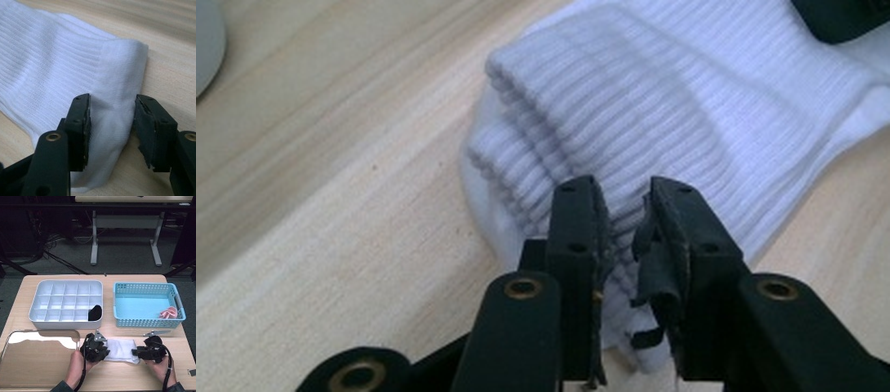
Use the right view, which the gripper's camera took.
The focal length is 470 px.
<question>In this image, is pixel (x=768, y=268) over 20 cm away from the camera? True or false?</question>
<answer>false</answer>
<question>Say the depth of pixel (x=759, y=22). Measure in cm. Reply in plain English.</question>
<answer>In this image, the depth of pixel (x=759, y=22) is roughly 14.0 cm.</answer>
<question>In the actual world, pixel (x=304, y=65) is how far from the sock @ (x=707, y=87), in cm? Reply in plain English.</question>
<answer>The sock @ (x=707, y=87) lies at a distance from pixel (x=304, y=65) of about 11.8 cm.</answer>
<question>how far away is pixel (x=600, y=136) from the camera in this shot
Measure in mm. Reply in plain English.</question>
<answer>The estimated depth of pixel (x=600, y=136) from the camera is 103 mm.</answer>
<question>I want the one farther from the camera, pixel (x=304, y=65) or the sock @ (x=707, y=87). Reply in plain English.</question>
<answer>Checking pixel (x=304, y=65) against the sock @ (x=707, y=87), the farther from the camera turns out to be pixel (x=304, y=65).</answer>
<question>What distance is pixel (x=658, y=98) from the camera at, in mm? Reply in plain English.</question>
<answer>Relative to the camera, pixel (x=658, y=98) sits at a depth of 110 mm.</answer>
